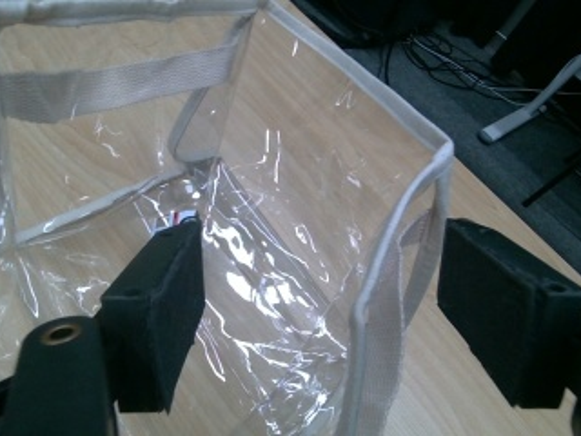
<question>is the spot at pixel column 463, row 315 nearer to camera compared to the spot at pixel column 420, row 42
Write 1 for yes and 0 for no.</question>
<answer>1</answer>
<question>what depth is the spot at pixel column 483, row 59 at
Give it in centimeters.</question>
<answer>189.9 cm</answer>
<question>How far do you reckon the spot at pixel column 80, row 88 is from the spot at pixel column 463, row 315? Give it in centimeters.</question>
<answer>22.5 cm</answer>
<question>Where along the depth axis is the spot at pixel column 11, row 79, counting from the camera? Give it in centimeters.</question>
<answer>16.2 cm</answer>
<question>What distance is the spot at pixel column 184, row 138 from the camera at? Give it in centimeters.</question>
<answer>32.7 cm</answer>
